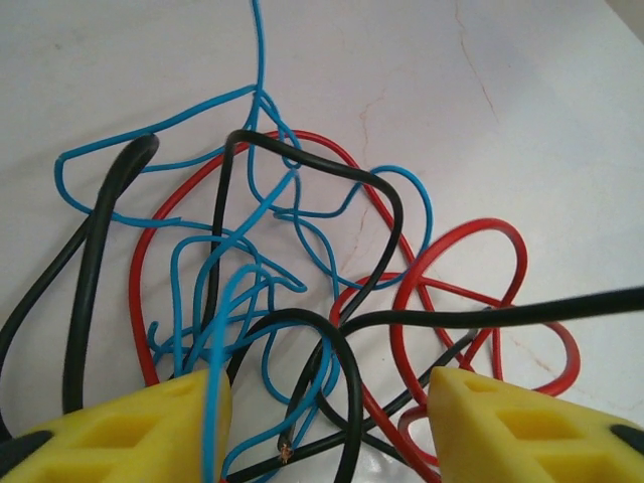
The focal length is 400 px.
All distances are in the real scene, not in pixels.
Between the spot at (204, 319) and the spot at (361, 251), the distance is 0.07 metres.
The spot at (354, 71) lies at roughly 0.20 metres from the camera.
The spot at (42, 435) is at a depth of 0.06 metres.
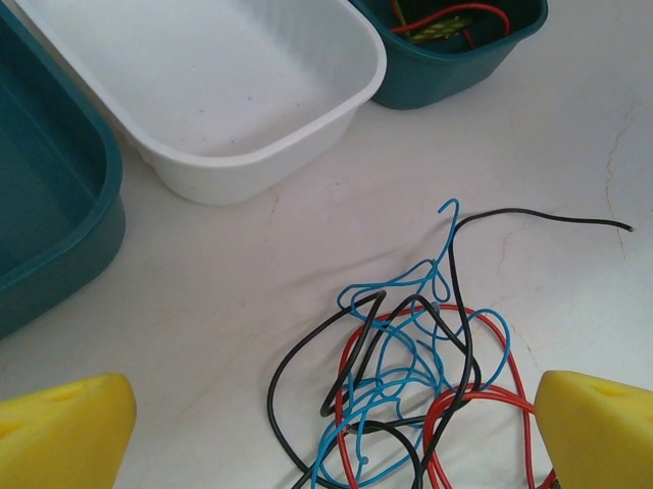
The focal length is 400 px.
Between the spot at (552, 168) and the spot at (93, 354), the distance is 0.35 metres.
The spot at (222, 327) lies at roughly 0.22 metres from the camera.
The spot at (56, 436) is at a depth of 0.07 metres.
